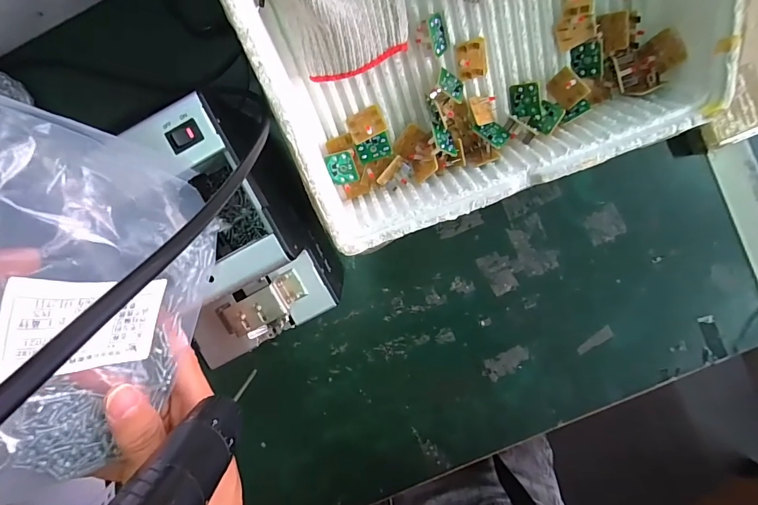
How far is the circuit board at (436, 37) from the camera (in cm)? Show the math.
Edge pixels: (434, 13), (442, 55)
Physical size ~ 3.4 cm
Apparent size = sqrt((442 - 434)**2 + (55 - 13)**2) = 43 px
Focal length ~ 410 px
Distance = focal length * physical size / apparent size = 410 * 3.4 / 43 = 32.4 cm
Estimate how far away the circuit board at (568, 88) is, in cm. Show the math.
Edge pixels: (558, 72), (585, 99)
Physical size ~ 3.2 cm
Apparent size = sqrt((585 - 558)**2 + (99 - 72)**2) = 38 px
Distance = focal length * physical size / apparent size = 410 * 3.2 / 38 = 34.5 cm
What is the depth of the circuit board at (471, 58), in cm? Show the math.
Edge pixels: (471, 39), (471, 79)
Physical size ~ 3.3 cm
Apparent size = 79 - 39 = 40 px
Distance = focal length * physical size / apparent size = 410 * 3.3 / 40 = 33.8 cm
